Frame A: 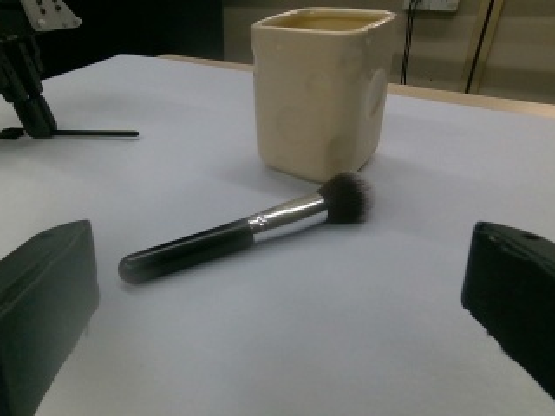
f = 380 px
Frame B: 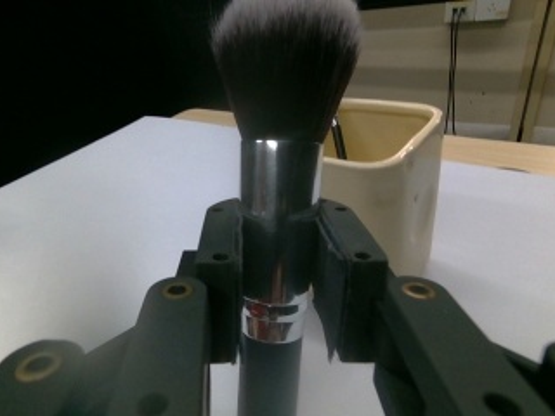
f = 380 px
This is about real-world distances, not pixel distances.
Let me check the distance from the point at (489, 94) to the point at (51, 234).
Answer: 138.2 centimeters
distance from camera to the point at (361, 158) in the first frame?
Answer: 28.9 centimeters
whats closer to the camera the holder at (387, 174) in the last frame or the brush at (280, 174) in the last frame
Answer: The brush
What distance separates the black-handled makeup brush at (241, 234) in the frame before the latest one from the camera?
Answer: 22.3 centimeters
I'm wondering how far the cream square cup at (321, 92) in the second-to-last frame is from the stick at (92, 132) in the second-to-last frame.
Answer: 25.2 centimeters
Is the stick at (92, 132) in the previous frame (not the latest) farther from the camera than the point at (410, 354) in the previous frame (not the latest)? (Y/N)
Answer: Y
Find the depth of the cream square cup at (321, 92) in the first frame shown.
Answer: 24.2 centimeters
